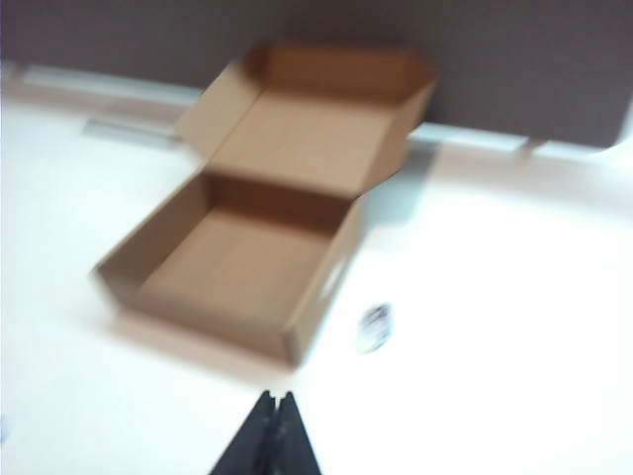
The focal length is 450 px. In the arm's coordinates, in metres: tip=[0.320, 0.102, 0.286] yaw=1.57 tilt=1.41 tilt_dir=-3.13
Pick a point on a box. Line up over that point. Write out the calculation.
Box: pixel (238, 268)
Going straight down, the gripper lands: below the picture
Gap right in the picture ≈ -0.101 m
Gap up in the picture ≈ 0.296 m
Picture right, in the arm's axes = (cos(yaw), sin(yaw)) = (cos(1.57), sin(1.57)) = (0.001, 1.000)
Picture up, in the arm's axes = (-sin(yaw), cos(yaw)) = (-1.000, 0.001)
Move = gap right × picture right + gap up × picture up = -0.101 × (0.001, 1.000) + 0.296 × (-1.000, 0.001) = (-0.296, -0.101) m
Target = tip + move = (0.320, 0.102) + (-0.296, -0.101) = (0.024, 0.001) m
Distance to move = √((-0.296)² + (-0.101)²) = 0.313 m
Lined up to begin with (within 0.02 m)? 0.313 ≥ 0.02, so no
